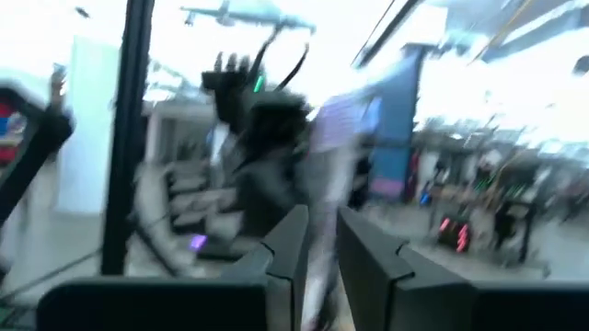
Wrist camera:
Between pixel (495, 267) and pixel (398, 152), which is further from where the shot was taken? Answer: Pixel (495, 267)
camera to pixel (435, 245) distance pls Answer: Approximately 4.4 m
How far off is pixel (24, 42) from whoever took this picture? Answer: Approximately 3.1 m
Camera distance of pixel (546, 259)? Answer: Approximately 4.0 m
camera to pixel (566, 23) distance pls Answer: Approximately 3.5 m
